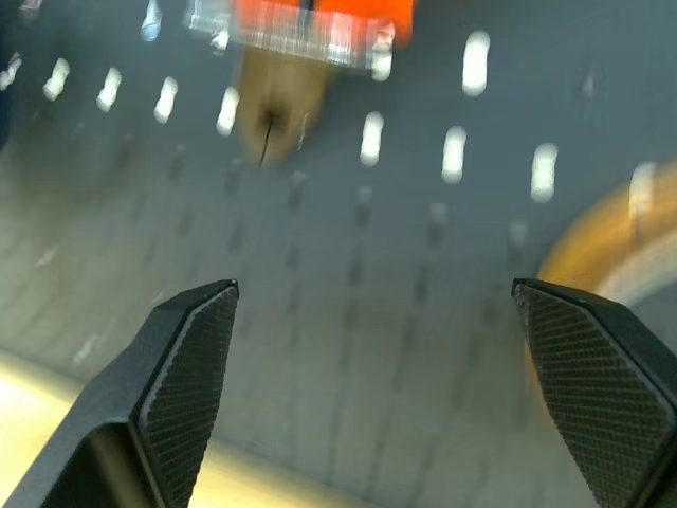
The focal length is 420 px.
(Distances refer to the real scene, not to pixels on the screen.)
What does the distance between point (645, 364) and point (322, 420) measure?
5.29 inches

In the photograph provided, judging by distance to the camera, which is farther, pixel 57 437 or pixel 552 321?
pixel 552 321

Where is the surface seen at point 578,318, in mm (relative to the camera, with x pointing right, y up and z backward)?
(47, -12, -79)

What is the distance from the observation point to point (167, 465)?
0.07 m

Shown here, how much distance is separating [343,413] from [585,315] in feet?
0.38

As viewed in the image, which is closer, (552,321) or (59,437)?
(59,437)

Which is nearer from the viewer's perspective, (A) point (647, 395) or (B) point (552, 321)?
(A) point (647, 395)

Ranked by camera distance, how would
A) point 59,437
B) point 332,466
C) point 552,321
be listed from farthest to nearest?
point 332,466 > point 552,321 > point 59,437

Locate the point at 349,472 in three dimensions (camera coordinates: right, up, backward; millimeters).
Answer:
(7, -95, -180)

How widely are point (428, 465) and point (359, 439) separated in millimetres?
30

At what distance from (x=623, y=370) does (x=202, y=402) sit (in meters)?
0.07

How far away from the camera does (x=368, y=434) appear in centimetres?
17.1

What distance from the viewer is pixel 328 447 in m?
0.18

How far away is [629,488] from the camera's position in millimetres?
66

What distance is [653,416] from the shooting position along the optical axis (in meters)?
0.06

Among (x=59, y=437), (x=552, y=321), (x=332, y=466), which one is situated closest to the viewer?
(x=59, y=437)

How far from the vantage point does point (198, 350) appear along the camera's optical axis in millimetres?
77

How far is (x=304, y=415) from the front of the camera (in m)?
0.18

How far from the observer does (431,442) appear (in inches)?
6.44

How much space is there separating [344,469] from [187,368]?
0.443 ft

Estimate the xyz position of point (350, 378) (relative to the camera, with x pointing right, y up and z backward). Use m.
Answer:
(0.007, -0.049, -0.163)

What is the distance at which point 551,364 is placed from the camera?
0.289ft
